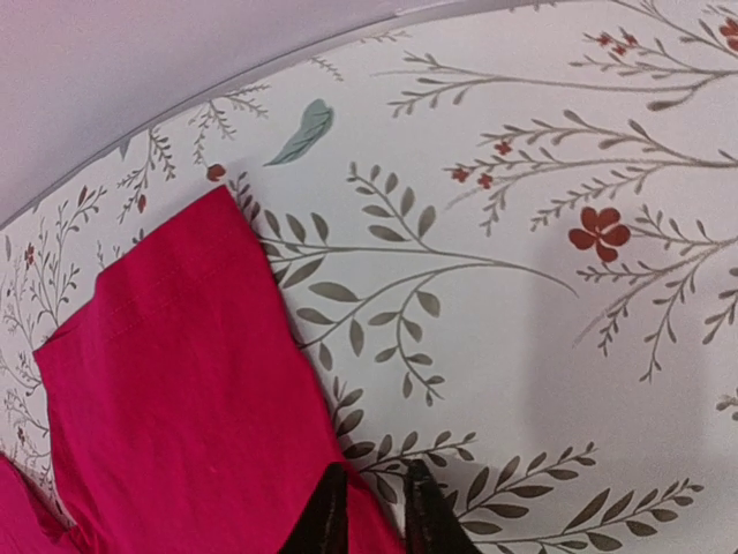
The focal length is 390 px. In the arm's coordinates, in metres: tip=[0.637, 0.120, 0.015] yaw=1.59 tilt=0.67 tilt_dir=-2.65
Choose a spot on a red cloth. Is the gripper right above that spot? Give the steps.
Red cloth: at (193, 439)
Spot straight below the gripper: (382, 470)
Gap right in the image ≈ -0.067 m
Gap up in the image ≈ 0.001 m
Image right, in the arm's axes = (cos(yaw), sin(yaw)) = (cos(1.59), sin(1.59)) = (-0.019, 1.000)
Image up, in the arm's axes = (-sin(yaw), cos(yaw)) = (-1.000, -0.019)
Move = gap right × image right + gap up × image up = -0.067 × (-0.019, 1.000) + 0.001 × (-1.000, -0.019) = (0.000, -0.067) m
Target = tip + move = (0.637, 0.120) + (0.000, -0.067) = (0.637, 0.053) m
Distance to move = √(0.000² + (-0.067)²) = 0.067 m
Lined up (within 0.02 m)? 0.067 ≥ 0.02, so no
